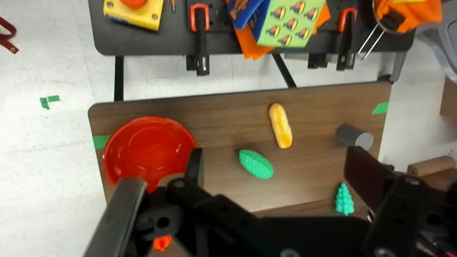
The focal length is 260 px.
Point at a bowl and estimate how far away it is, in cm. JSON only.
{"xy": [150, 146], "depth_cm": 49.0}
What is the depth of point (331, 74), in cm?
129.4
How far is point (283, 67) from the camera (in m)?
0.983
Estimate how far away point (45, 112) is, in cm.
104.8
